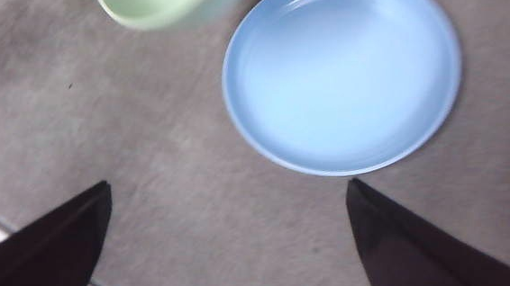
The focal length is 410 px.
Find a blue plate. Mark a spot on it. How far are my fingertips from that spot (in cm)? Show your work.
Where the fingertips would meet: pixel (232, 193), depth ≈ 12.3 cm
Blue plate: pixel (342, 66), depth ≈ 38.4 cm
Ahead = object depth − fingertip depth = 38.4 − 12.3 = 26.1 cm
Right of the fingertips ≈ 10.7 cm
Down from the fingertips ≈ -5.8 cm
Distance = √(ahead² + right² + down²) = √(26.1² + 10.7² + (-5.8)²) = 28.8 cm
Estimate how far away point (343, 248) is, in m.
0.32
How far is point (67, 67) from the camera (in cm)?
47.3
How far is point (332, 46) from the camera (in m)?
0.40
